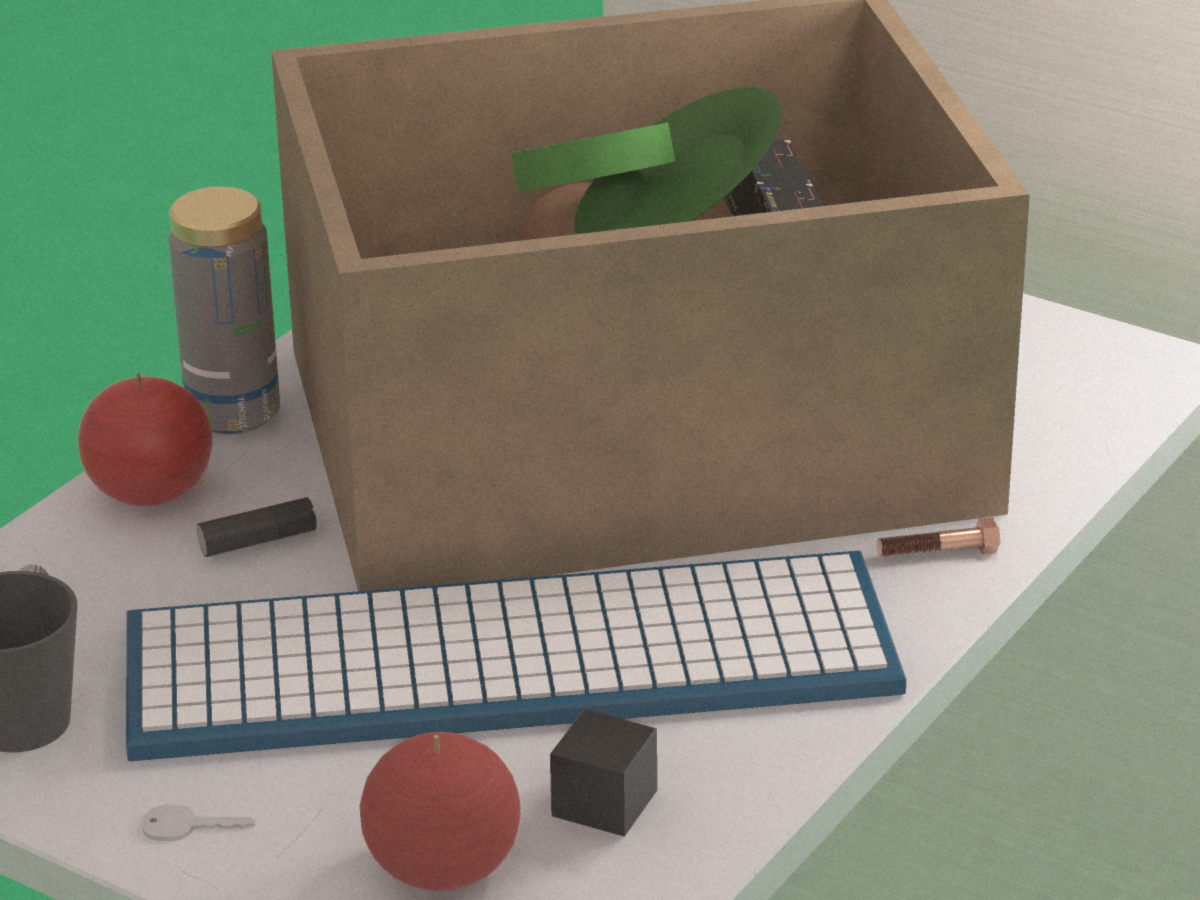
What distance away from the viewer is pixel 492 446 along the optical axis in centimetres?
180.3

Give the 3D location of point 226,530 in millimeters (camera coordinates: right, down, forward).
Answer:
(-224, 48, 1872)

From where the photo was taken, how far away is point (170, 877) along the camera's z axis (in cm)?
162.8

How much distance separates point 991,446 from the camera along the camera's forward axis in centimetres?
188.0

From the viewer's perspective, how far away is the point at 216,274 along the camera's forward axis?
1.931 m

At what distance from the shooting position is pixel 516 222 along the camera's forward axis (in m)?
2.058

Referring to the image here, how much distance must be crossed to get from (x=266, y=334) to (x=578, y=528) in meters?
0.264

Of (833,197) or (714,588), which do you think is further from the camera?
(833,197)

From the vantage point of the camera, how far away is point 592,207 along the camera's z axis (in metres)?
1.941

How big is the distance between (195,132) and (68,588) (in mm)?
2804

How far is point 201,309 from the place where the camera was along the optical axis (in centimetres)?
194.6

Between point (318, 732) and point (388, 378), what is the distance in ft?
0.672

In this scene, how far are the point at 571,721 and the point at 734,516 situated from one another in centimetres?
19.8

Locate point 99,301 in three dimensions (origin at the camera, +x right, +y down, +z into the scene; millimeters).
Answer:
(-649, -192, 4043)

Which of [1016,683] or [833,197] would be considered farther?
[1016,683]

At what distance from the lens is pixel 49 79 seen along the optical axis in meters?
4.614

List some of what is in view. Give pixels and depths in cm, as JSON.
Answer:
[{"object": "keyboard", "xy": [504, 654], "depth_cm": 176.3}]

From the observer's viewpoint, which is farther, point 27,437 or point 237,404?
point 27,437
